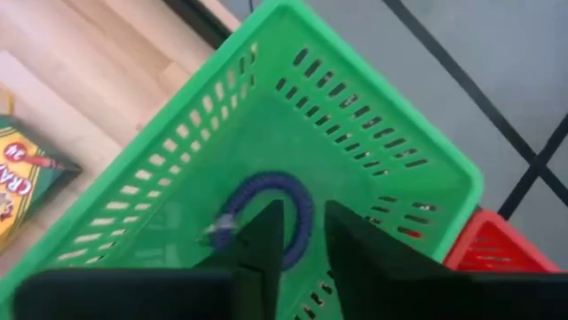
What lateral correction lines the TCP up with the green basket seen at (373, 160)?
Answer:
Right 3.8 cm
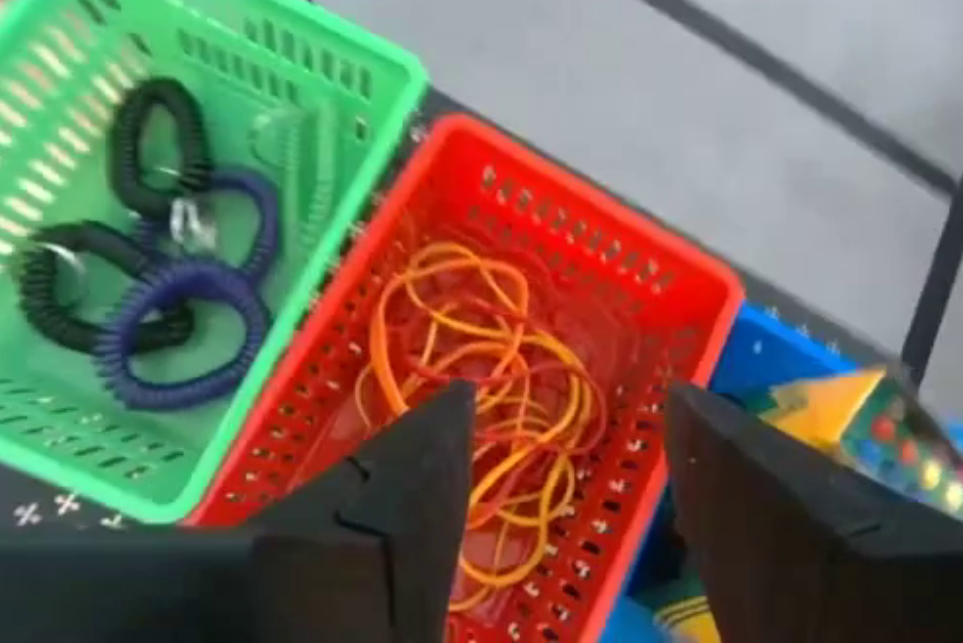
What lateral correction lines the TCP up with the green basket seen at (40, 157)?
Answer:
Left 16.5 cm
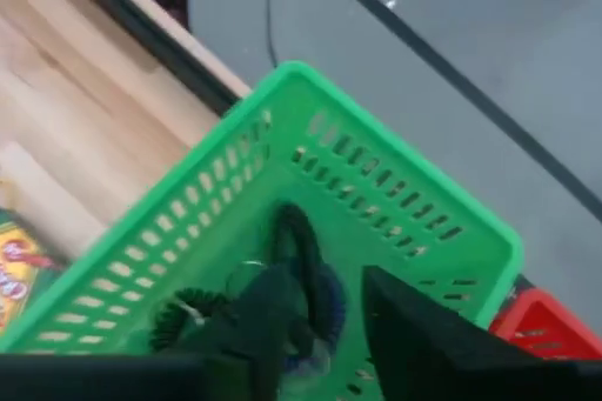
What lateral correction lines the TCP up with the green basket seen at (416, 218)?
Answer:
Right 4.0 cm
